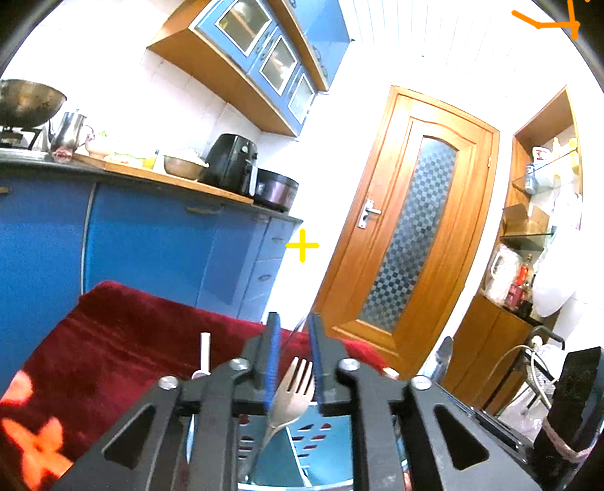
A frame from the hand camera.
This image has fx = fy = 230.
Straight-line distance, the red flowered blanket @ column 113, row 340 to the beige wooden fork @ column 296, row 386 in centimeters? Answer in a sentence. That's roughly 25.0 centimeters.
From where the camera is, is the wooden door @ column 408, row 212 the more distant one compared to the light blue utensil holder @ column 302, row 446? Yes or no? Yes
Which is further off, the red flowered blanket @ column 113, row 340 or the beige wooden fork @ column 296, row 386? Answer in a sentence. That would be the red flowered blanket.
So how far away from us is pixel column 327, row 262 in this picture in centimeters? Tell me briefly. Maybe 146.5 centimeters.
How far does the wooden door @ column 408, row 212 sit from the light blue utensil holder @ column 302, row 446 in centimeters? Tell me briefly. 139.0 centimeters or so.
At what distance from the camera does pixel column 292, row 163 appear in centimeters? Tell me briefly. Looks like 148.2 centimeters.
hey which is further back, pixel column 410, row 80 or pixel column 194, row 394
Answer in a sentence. Pixel column 410, row 80 is farther.
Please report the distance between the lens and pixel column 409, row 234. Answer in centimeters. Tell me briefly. 129.7 centimeters.
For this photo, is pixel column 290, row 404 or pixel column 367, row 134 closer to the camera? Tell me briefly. Pixel column 290, row 404, by the look of it.
